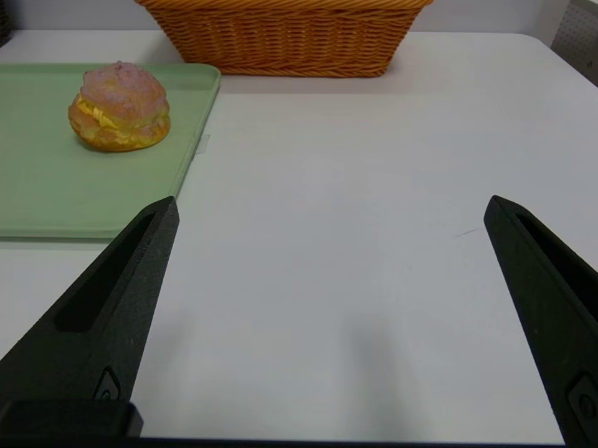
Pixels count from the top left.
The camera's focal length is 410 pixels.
(1) Say the depth of point (85, 307). Use centimetres. No need to be exact.
Solution: 8
(2) how far away is point (538, 334) from point (91, 380)
Use centimetres. No need to be exact.
Solution: 9
(3) Tell me the distance from the camera to point (239, 345). Use centimetres. No need to be exact.
Solution: 21
(4) Do you think point (376, 244) or point (409, 138) is closer to the camera?
Solution: point (376, 244)
(5) Report the point-to-point distance between point (409, 138) and point (376, 244). Use centimetres. No need to be exact.
Solution: 14
(6) distance from camera to point (538, 334) in centimetres? No need to be exact.
Solution: 9
(7) Check if point (91, 380) is closer to camera than point (18, 295). (yes/no)
Solution: yes
(8) Please compute the straight-line distance between point (85, 307) and point (18, 295). Use centimetres. No need to be exact.
Solution: 19
